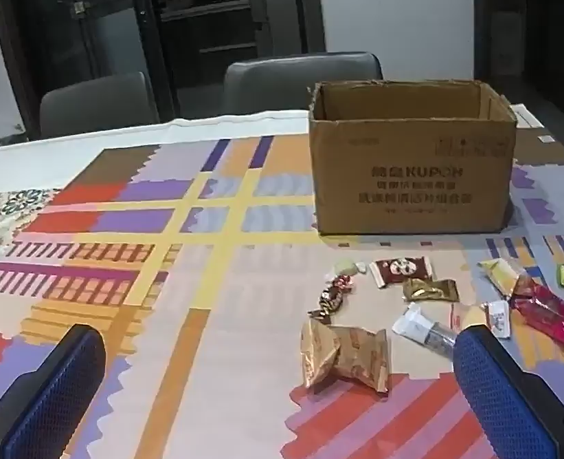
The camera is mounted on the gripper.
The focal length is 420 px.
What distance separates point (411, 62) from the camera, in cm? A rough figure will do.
Depth: 151 centimetres.
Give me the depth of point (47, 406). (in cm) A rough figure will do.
The depth is 8 centimetres.
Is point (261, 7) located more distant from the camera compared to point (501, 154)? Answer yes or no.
yes
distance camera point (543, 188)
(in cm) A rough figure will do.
Roughly 54 centimetres from the viewpoint.
